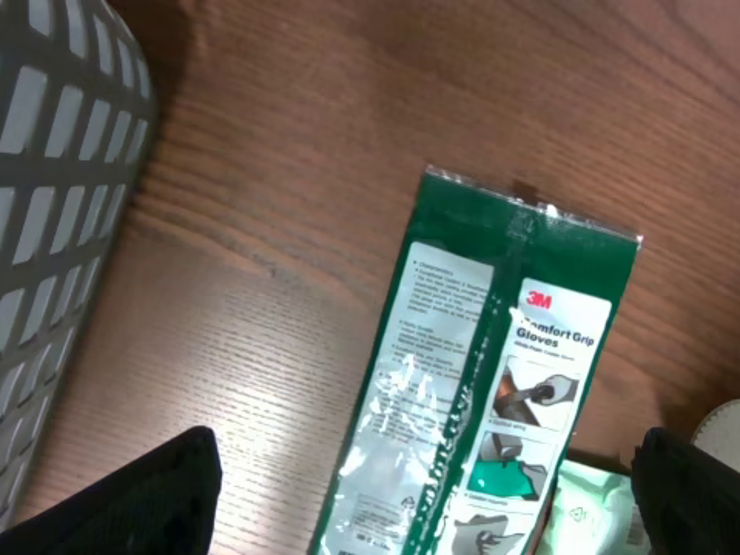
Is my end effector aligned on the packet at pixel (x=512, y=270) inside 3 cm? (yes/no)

No.

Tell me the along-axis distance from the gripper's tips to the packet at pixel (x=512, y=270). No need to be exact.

20 cm more.

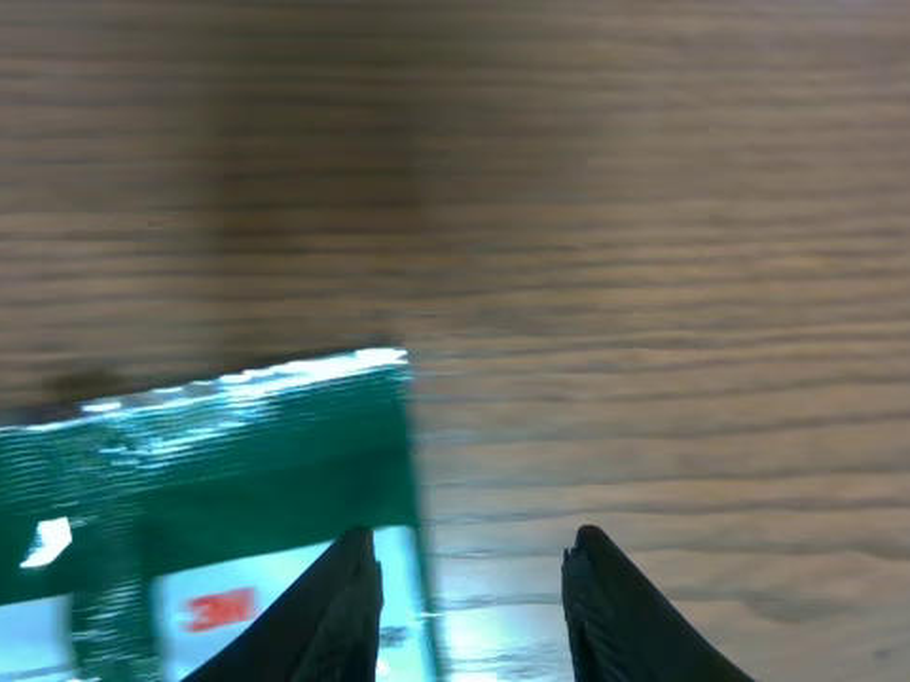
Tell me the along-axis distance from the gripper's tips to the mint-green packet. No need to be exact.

4 cm more.

